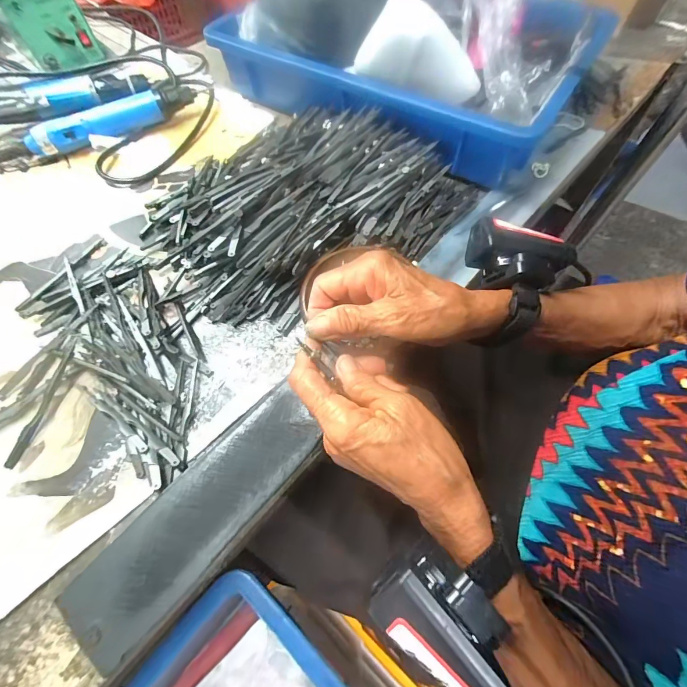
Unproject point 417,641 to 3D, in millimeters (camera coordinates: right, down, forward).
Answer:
(34, 138, 165)

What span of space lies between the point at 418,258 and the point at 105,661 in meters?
0.377

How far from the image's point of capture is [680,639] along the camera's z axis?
173mm

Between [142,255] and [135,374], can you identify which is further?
[142,255]

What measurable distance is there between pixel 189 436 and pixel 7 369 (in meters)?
0.184

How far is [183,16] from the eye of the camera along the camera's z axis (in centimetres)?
75.3

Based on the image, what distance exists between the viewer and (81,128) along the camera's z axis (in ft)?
1.415

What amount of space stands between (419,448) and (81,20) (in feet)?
2.368

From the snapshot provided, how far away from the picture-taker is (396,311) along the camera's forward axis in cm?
22.0

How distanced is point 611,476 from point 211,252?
0.354 meters

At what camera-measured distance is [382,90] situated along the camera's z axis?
0.373 metres

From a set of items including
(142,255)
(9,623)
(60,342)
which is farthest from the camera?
(142,255)

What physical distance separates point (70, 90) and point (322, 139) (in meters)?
0.356

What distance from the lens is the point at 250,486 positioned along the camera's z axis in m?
0.257

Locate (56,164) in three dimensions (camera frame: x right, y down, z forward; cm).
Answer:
(-35.8, -22.4, 44.5)

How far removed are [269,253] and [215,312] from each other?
0.075 m

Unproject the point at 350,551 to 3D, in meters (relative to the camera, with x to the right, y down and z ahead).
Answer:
(0.005, 0.169, 0.290)

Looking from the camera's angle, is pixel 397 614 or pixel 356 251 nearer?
pixel 397 614

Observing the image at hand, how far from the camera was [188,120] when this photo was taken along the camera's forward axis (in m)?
0.484

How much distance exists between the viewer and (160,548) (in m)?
0.240

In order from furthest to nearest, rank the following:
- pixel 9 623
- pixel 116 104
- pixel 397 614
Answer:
pixel 116 104
pixel 9 623
pixel 397 614

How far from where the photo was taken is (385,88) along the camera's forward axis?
374 mm

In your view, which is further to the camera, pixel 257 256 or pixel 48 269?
pixel 48 269
